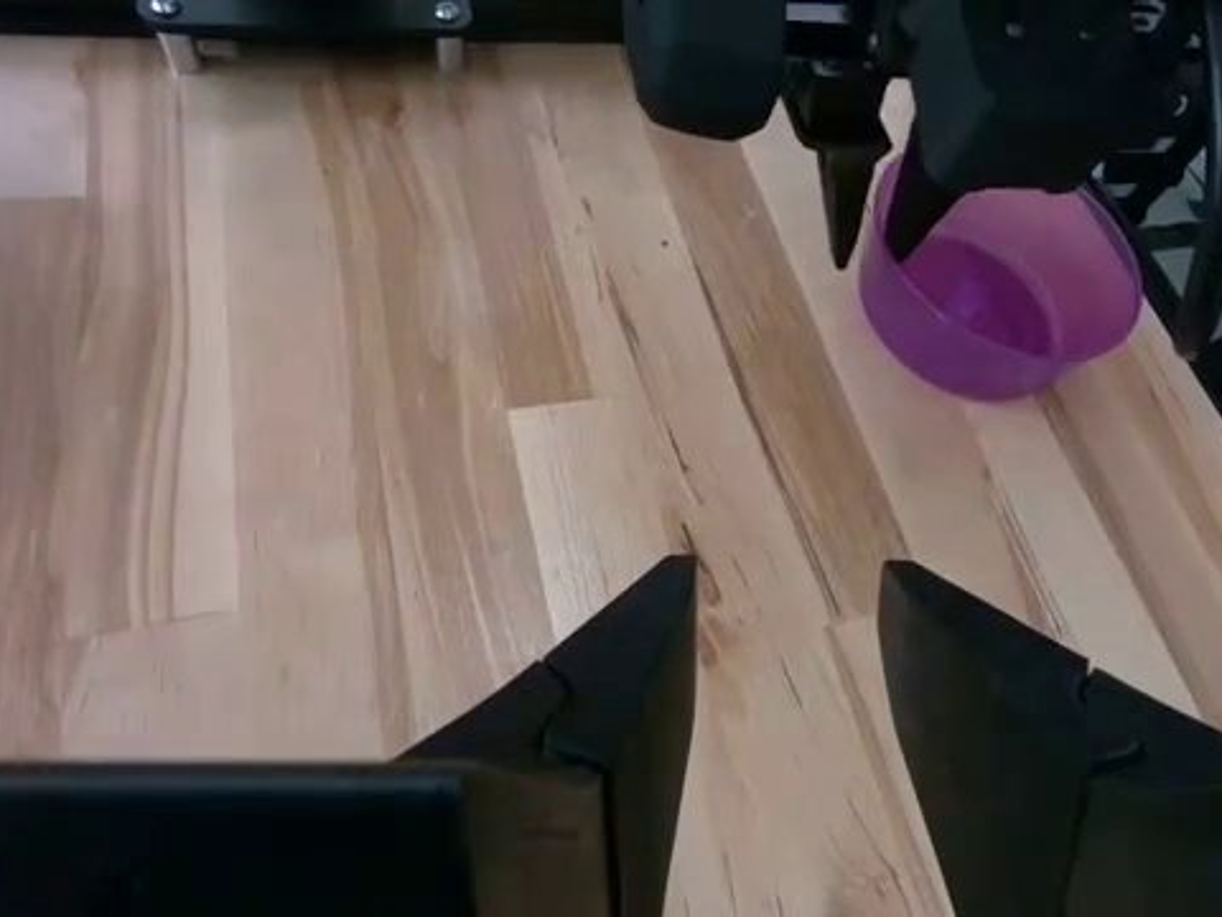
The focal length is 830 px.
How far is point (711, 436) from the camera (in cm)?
31.3
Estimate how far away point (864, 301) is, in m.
0.358
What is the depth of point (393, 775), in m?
0.036
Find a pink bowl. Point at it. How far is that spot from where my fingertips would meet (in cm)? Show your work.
Where the fingertips would meet: at (803, 612), depth: about 11.0 cm
Pink bowl: at (1006, 304), depth: about 38.6 cm
Forward = object depth - fingertip depth = 38.6 - 11.0 = 27.6 cm
Right of the fingertips: about 12.1 cm
Down from the fingertips: about -9.6 cm
Total distance = sqrt(forward^2 + right^2 + down^2) = sqrt(27.6^2 + 12.1^2 + (-9.6)^2) = 31.6 cm
